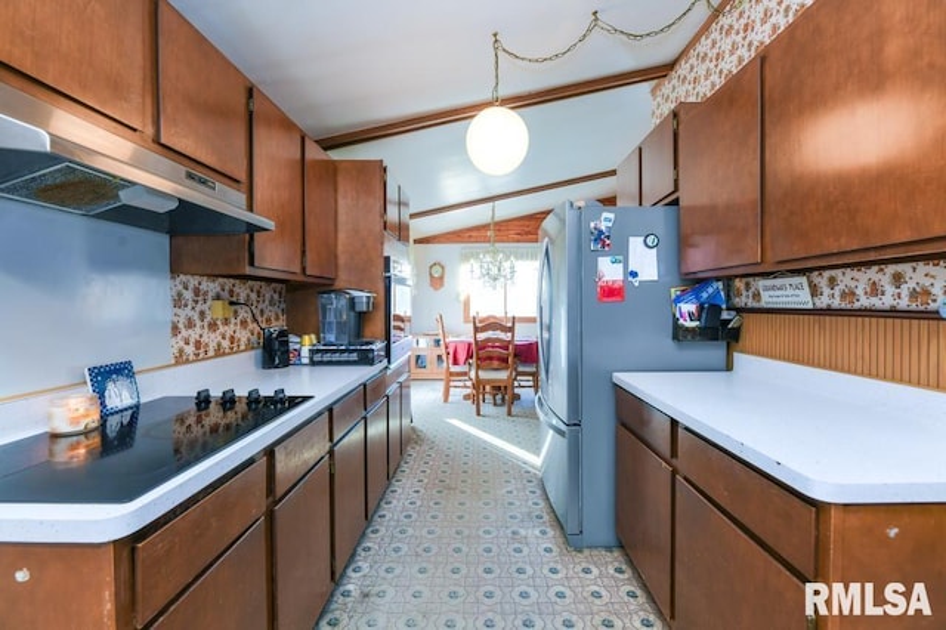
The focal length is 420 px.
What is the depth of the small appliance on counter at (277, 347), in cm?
228.1
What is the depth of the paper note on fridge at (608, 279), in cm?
200.8
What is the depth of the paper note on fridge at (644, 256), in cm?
200.6
